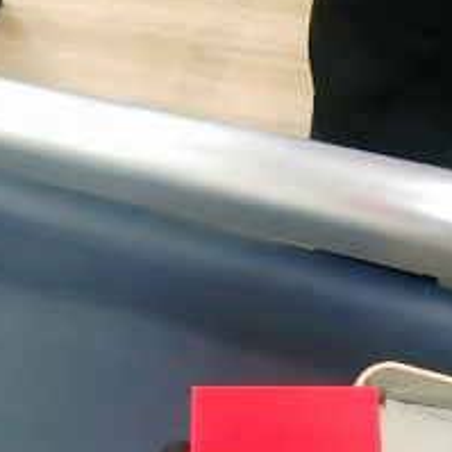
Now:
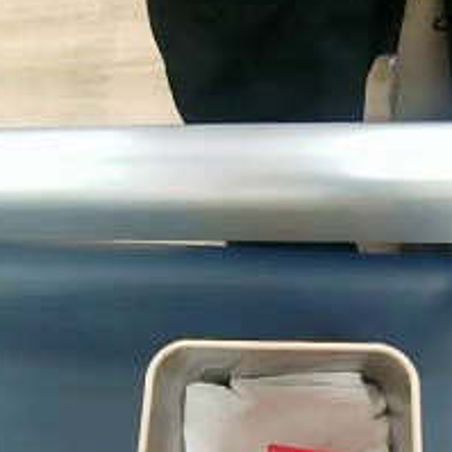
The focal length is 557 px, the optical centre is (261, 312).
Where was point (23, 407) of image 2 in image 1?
[172, 375]
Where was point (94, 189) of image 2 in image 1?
[337, 206]
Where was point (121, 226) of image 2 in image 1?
[343, 242]
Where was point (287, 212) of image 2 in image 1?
out of view
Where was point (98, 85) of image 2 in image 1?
[216, 66]
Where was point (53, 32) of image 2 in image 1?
[184, 7]
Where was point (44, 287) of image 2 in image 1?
[210, 269]
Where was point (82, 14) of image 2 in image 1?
out of view
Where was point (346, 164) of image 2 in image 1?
out of view
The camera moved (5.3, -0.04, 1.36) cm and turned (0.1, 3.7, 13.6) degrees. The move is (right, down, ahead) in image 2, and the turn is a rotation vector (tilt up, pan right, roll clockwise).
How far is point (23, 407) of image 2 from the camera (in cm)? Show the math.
Same point in image 1: (172, 375)
Lens distortion: small
With the camera's turn undone = (172, 375) rotated by (-0.1, -3.7, -13.6) degrees = (153, 400)
Shift in x = 153 − 23 = 130 px
Pixels from centre = 153 − 261 = -108 px
Depth = (focal length × move right − pixels from centre × move ahead) / shift = (557 × 5.3 − (-108) × 1.36) / 130 = (2952.1 − (-146.88)) / 130 = 3098.98 / 130 = 23.8 cm
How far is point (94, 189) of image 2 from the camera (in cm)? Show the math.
Same point in image 1: (337, 206)
Lens distortion: small
With the camera's turn undone = (337, 206) rotated by (-0.1, -3.7, -13.6) degrees = (274, 197)
Shift in x = 274 − 94 = 180 px
Pixels from centre = 274 − 261 = 13 px
Depth = (focal length × move right − pixels from centre × move ahead) / shift = (557 × 5.3 − 13 × 1.36) / 180 = (2952.1 − 17.68) / 180 = 2934.42 / 180 = 16.3 cm
